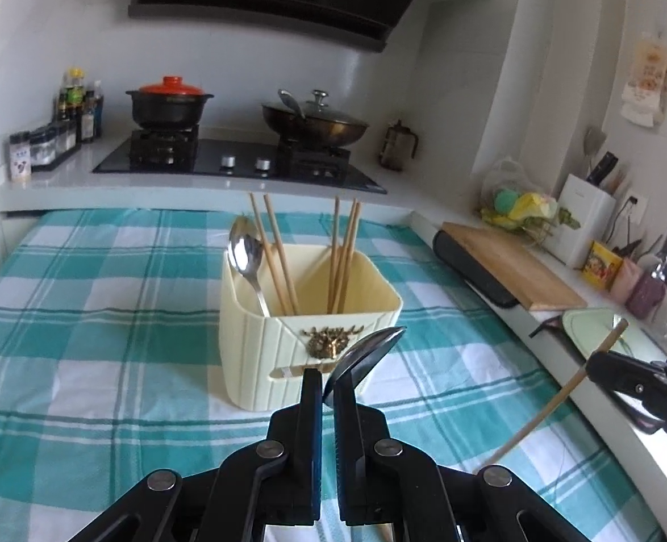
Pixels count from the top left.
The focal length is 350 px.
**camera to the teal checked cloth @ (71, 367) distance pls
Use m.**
0.293

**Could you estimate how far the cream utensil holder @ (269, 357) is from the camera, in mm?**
290

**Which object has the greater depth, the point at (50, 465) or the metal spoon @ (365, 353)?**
point at (50, 465)

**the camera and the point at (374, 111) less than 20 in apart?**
No

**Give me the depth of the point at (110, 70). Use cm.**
86.4

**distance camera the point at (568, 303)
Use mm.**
564

